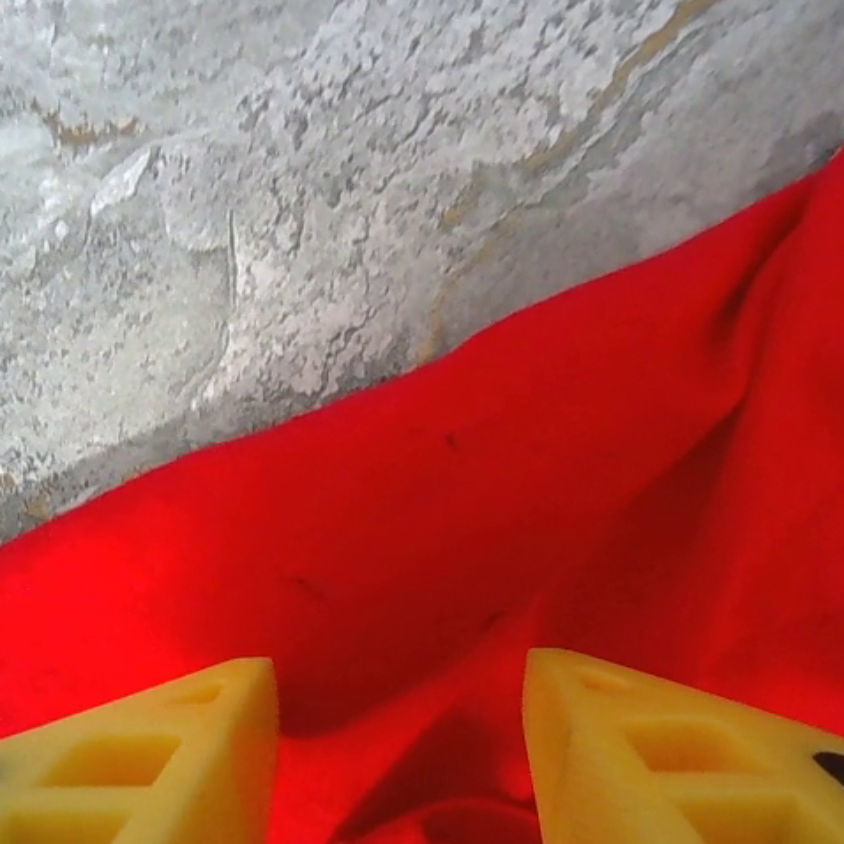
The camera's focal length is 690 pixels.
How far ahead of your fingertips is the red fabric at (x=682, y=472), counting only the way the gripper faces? 1.0 cm
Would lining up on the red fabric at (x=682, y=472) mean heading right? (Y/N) Y
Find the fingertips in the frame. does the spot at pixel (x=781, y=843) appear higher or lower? lower
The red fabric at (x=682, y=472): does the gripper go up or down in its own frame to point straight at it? up
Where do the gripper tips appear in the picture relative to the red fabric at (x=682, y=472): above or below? below
